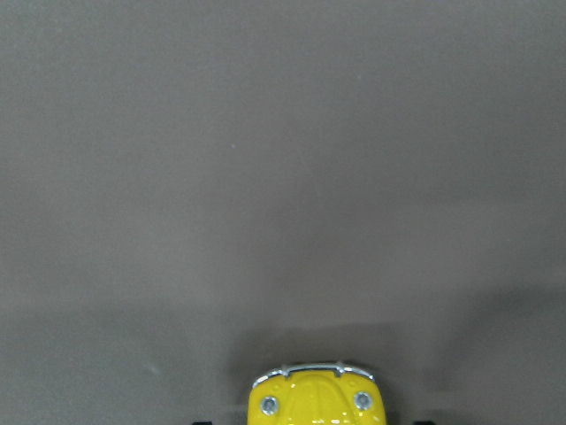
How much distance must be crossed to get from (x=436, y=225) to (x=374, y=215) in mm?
23

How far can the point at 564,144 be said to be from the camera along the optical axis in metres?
0.145

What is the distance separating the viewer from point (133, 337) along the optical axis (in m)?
0.153

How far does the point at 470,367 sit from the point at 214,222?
11.4 cm

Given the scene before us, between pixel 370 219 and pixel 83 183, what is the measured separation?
0.331 ft

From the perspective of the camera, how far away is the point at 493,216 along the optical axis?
5.89 inches

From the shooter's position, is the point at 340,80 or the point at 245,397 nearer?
the point at 340,80

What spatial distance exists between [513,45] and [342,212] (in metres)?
0.080

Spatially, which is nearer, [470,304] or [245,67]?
[245,67]

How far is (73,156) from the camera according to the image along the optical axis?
13.9cm

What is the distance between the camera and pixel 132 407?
0.520 feet

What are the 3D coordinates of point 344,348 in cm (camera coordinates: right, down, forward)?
(2.4, 5.1, 15.7)

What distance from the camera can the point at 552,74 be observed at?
0.140 metres

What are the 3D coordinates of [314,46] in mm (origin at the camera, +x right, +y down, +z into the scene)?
(10, -55, 135)

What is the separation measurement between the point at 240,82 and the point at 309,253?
6.4cm

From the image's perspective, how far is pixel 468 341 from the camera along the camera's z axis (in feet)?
0.522

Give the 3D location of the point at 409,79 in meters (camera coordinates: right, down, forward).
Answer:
(0.043, -0.046, 0.139)

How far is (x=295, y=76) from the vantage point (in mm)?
137

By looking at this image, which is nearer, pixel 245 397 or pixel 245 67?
pixel 245 67

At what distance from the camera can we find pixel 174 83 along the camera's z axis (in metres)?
0.136

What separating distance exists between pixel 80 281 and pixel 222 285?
5.1cm
